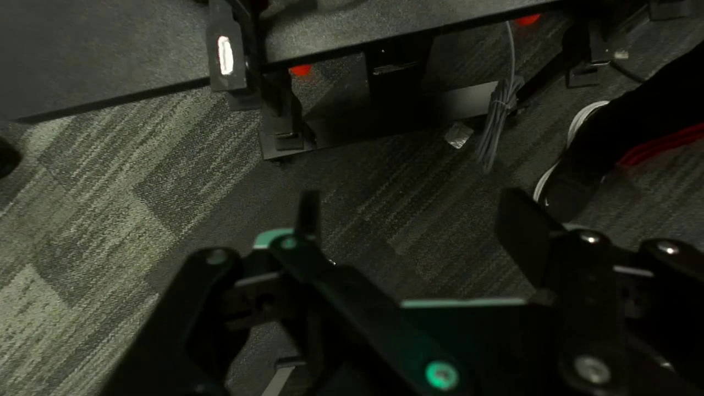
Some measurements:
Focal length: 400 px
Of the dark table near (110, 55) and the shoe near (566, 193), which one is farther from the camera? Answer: The shoe
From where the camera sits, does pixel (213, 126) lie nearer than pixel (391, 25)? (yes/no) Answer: No
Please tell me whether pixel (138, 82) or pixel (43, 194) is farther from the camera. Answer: Pixel (43, 194)
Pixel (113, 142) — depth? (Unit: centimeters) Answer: 103.9 cm
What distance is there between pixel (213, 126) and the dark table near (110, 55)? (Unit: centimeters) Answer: 80.1 cm
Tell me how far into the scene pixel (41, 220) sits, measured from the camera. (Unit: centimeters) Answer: 105.3 cm
